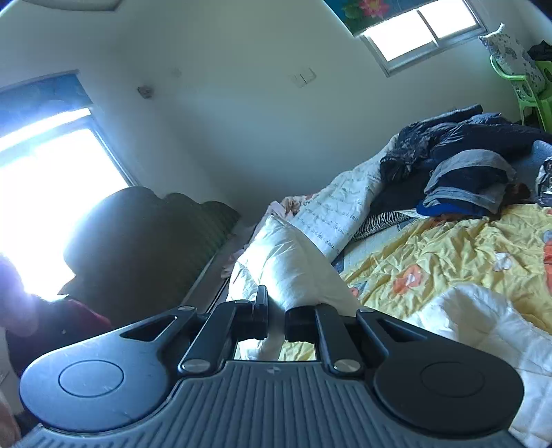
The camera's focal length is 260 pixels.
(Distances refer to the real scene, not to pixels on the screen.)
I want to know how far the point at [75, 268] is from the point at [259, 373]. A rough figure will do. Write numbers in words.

fifty-six inches

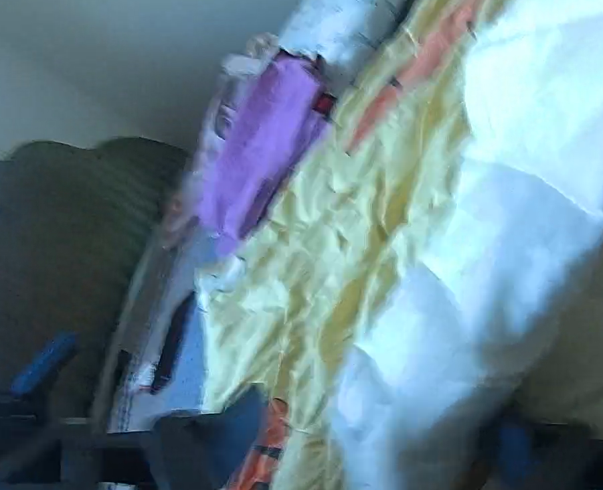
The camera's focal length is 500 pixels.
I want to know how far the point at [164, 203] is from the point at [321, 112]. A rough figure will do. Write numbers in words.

forty-seven inches

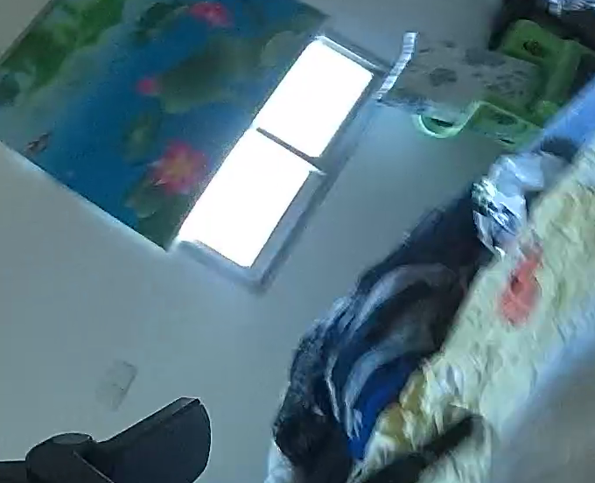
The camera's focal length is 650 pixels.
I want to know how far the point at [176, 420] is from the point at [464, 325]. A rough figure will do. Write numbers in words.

thirty-one inches

